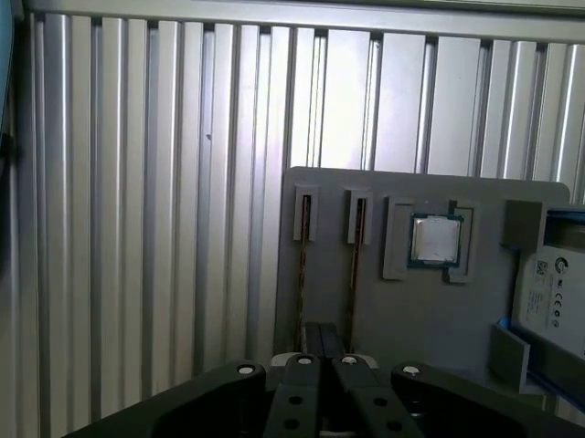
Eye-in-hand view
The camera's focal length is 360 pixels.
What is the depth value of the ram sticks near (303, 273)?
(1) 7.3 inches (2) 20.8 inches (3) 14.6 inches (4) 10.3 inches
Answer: 4
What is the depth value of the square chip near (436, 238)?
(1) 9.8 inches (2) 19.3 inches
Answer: 1
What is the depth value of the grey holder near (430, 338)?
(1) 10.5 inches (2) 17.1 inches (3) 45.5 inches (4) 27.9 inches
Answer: 1
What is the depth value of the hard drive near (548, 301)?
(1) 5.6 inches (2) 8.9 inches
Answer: 2
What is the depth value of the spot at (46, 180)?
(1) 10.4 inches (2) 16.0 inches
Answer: 1
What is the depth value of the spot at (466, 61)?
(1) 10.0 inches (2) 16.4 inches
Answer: 1
